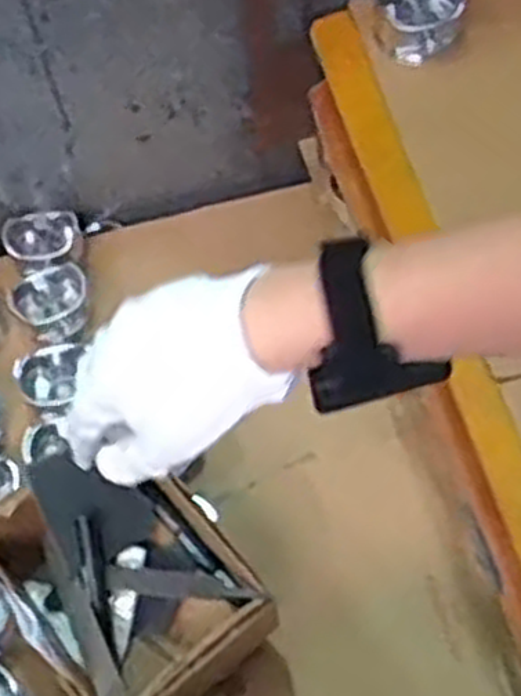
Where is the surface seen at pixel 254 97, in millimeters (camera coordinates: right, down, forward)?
(-6, -247, 1001)

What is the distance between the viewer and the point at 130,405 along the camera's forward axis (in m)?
0.49

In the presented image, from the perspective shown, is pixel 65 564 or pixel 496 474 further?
pixel 65 564

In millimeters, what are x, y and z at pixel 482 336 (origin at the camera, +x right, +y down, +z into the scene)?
(94, -5, 435)

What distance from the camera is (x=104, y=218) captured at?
107.2 cm

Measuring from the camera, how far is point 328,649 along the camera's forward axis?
85.6 centimetres

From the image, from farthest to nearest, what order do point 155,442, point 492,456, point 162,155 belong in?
point 162,155, point 492,456, point 155,442

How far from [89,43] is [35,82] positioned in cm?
6.4

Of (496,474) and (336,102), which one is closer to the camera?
(496,474)

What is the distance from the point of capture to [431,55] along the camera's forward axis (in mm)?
882

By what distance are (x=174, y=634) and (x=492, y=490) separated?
294 millimetres

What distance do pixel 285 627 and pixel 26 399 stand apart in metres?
0.31

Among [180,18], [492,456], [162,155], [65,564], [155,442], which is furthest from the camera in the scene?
[162,155]

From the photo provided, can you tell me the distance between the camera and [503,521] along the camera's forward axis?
0.69 metres

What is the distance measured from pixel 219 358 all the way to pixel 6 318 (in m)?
0.59

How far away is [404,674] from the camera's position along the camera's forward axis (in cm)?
84.3

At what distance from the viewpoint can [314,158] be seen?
1059 mm

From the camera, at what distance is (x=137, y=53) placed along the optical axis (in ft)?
3.00

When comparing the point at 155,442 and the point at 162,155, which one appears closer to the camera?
the point at 155,442

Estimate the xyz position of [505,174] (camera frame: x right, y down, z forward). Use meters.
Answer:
(0.224, -0.159, 0.930)

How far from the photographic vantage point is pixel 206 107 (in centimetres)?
98.6

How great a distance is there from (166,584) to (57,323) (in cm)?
31.7

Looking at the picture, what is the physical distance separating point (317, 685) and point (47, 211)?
20.84 inches
